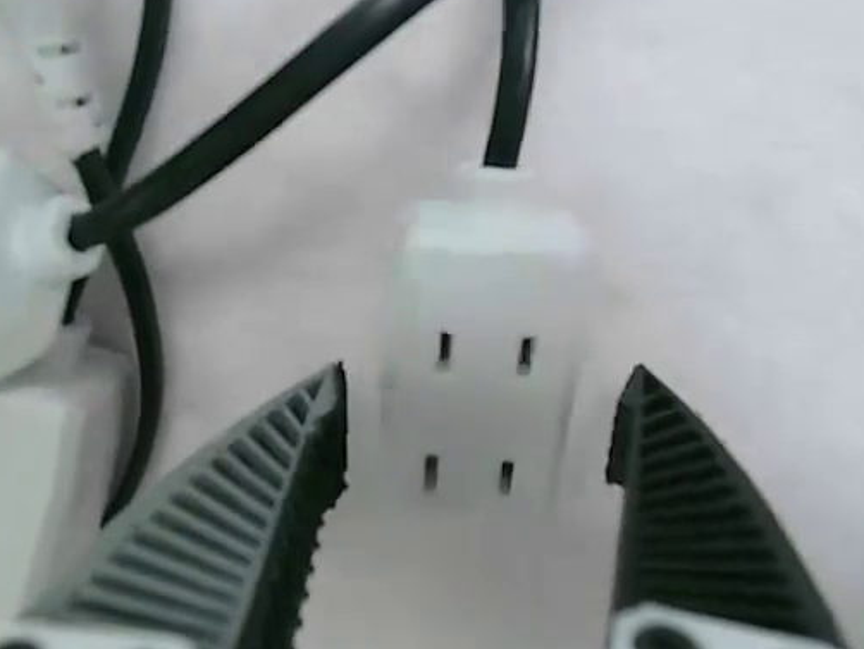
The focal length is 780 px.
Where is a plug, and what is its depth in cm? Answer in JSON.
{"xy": [479, 376], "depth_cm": 10.9}
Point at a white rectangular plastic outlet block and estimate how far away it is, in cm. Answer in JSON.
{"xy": [23, 475], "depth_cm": 11.5}
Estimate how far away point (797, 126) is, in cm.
12.0
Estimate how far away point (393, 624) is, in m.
0.163
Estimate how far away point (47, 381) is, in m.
0.117
